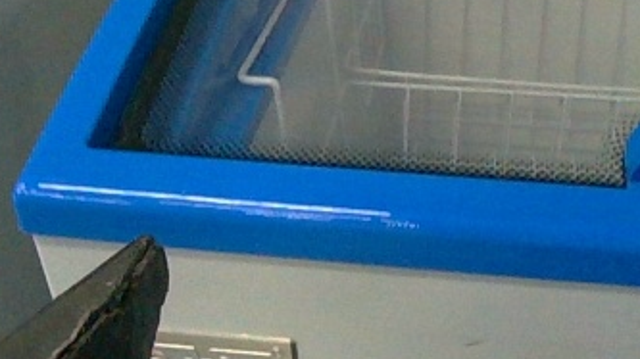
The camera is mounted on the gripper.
Input: With depth held fixed, what translation aligns the gripper with the chest freezer @ (x=485, y=269)?
[1] 2.0 cm left, then 10.8 cm up
[2] 2.0 cm right, then 10.8 cm up
[3] 2.0 cm left, then 10.8 cm down
[4] 2.0 cm right, then 10.8 cm down
Output: 4
Input: Moving forward 15 cm along where it's aimed, does the hand stay short of the chest freezer @ (x=485, y=269)?
[1] No
[2] Yes
Output: 1
